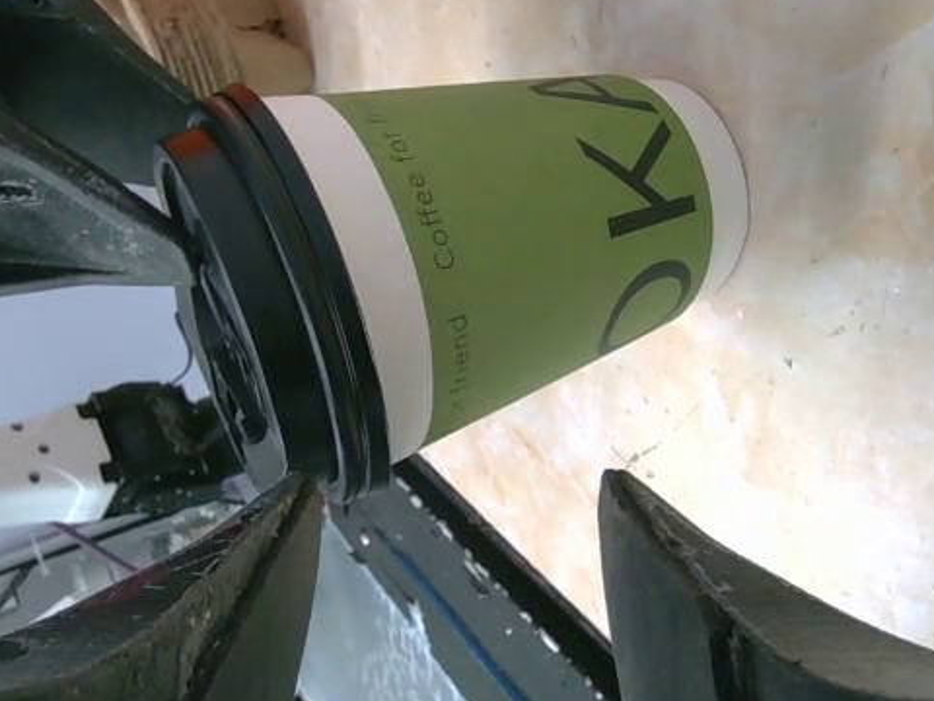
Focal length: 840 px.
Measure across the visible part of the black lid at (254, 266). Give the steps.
Actual span ≈ 7.7 cm
Edge pixels: (201, 105), (331, 496)
Span in pixels = sqrt((331 - 201)^2 + (496 - 105)^2) = 412 px
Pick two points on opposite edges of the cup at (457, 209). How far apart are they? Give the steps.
Actual span ≈ 12.9 cm
Edge pixels: (193, 342), (691, 93)
Span in pixels = sqrt((691 - 193)^2 + (342 - 93)^2) = 557 px
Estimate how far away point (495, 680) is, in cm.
44.2
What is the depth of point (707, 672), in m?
0.08
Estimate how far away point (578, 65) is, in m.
0.24
